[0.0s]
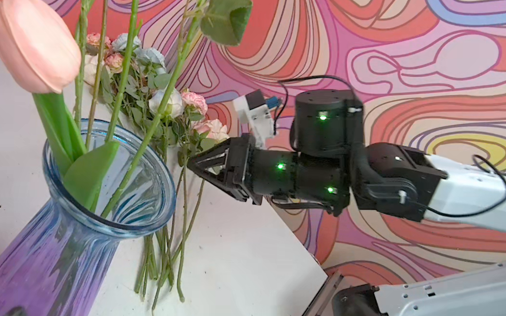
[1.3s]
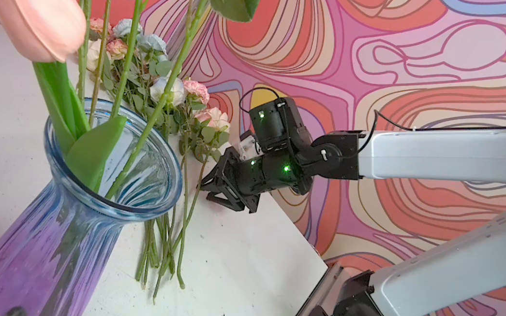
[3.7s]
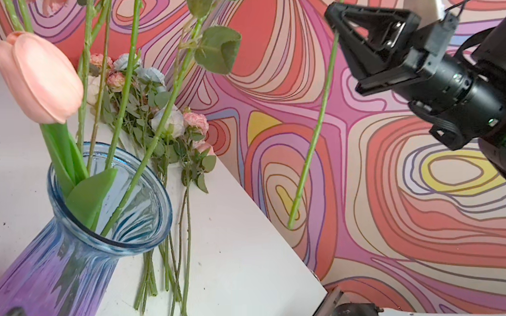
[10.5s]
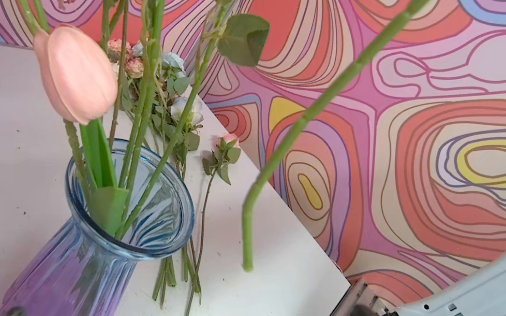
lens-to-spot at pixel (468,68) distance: 71 cm
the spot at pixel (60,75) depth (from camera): 14 cm
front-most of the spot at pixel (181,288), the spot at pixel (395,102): the spot at pixel (181,288)
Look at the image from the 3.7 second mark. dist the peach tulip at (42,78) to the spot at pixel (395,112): 75 cm
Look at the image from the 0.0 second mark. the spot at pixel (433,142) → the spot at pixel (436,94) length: 9 cm
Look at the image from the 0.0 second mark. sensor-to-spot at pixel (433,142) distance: 75 cm
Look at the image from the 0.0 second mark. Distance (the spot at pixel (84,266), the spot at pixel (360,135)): 30 cm
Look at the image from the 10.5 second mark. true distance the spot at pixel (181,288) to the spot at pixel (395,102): 58 cm
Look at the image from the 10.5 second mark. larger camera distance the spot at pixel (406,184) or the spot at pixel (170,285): the spot at pixel (406,184)
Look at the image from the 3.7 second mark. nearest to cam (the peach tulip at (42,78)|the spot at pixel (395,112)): the peach tulip at (42,78)
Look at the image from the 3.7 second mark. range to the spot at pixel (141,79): 77 cm
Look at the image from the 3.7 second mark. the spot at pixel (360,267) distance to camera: 83 cm
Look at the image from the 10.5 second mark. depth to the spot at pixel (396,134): 77 cm
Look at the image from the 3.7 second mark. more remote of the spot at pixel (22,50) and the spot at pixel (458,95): the spot at pixel (458,95)
